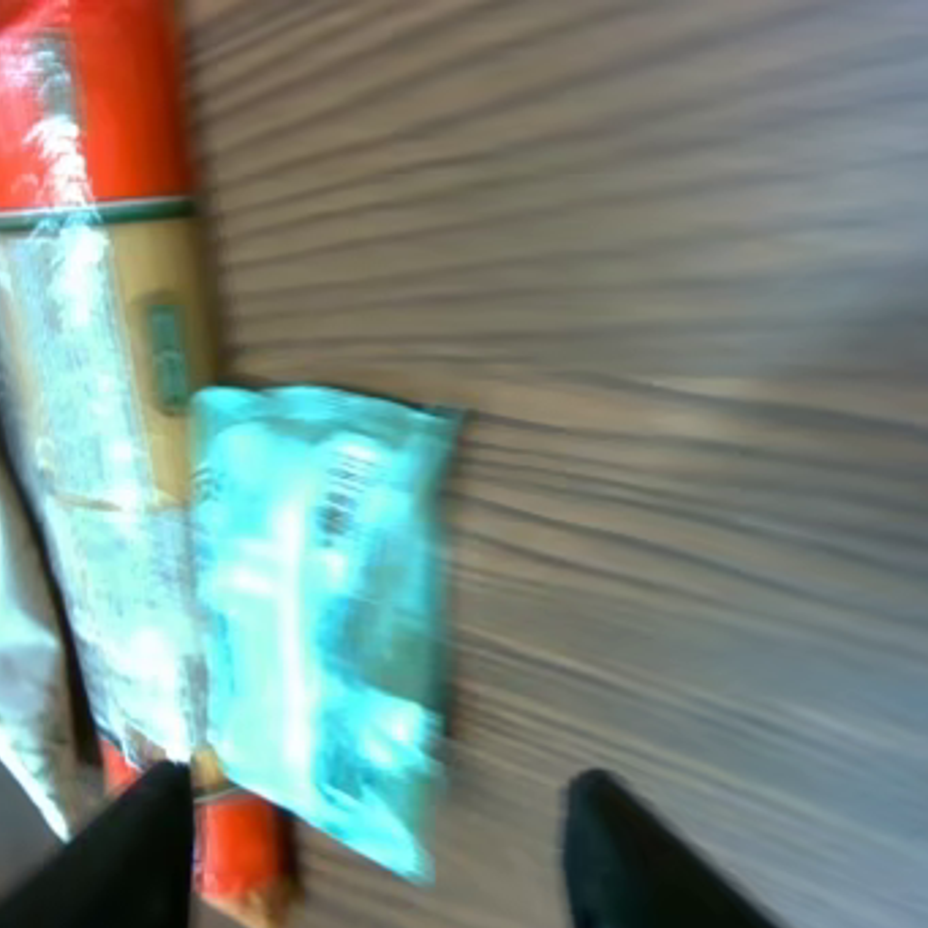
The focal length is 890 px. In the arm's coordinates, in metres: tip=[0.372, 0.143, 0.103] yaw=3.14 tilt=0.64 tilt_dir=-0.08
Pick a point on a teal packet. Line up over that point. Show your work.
Teal packet: at (322, 461)
Going straight down, the gripper lands at: (720, 493)
Error right in the picture ≈ -0.088 m
Error up in the picture ≈ -0.006 m, after correcting for the viewing angle (in raw pixels, the point is above the landing spot)
Picture right, in the arm's axes = (cos(yaw), sin(yaw)) = (cos(3.14), sin(3.14)) = (-1.000, 0.002)
Picture up, in the arm's axes = (-sin(yaw), cos(yaw)) = (-0.002, -1.000)
Move = error right × picture right + error up × picture up = -0.088 × (-1.000, 0.002) + (-0.006) × (-0.002, -1.000) = (0.088, 0.006) m
New position = tip + move = (0.372, 0.143) + (0.088, 0.006) = (0.460, 0.149) m
Length of the move = √(0.088² + 0.006²) = 0.088 m
Lined up before moving (within 0.02 m)? 0.088 ≥ 0.02, so no
